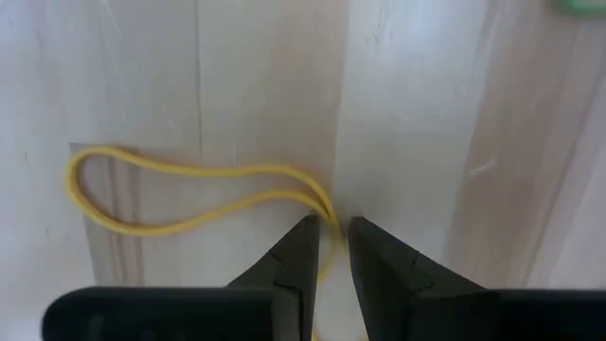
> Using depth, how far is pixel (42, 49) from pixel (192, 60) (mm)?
46
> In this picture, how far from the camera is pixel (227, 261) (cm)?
11.5
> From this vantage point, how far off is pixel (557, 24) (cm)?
9.0
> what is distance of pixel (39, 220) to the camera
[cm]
11.1
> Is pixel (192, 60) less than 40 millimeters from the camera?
no
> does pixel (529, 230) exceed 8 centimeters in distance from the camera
yes
